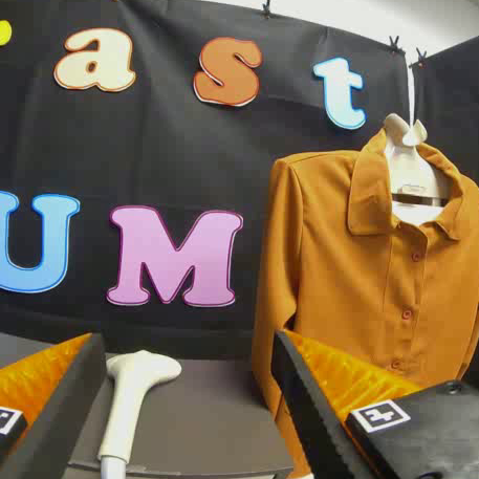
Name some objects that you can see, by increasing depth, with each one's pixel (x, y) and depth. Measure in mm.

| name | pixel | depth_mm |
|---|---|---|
| white clothes hanger | [419, 190] | 434 |
| beige letter A | [100, 58] | 889 |
| pink letter M | [205, 251] | 908 |

